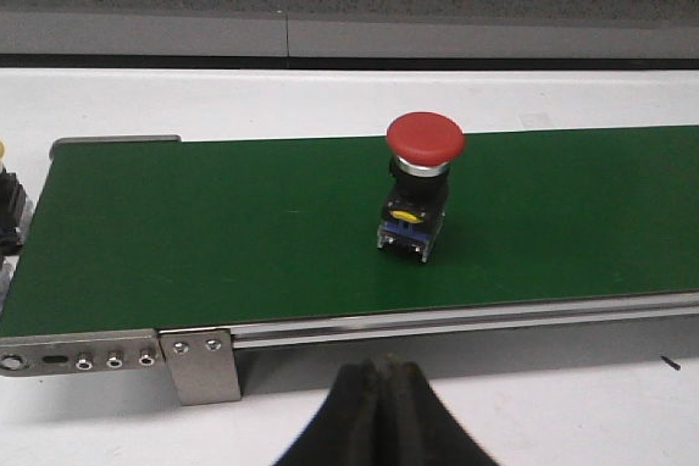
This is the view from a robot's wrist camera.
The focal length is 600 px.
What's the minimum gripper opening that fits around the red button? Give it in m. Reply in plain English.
About 0.037 m across.
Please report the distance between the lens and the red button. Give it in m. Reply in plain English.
Maybe 0.285 m.
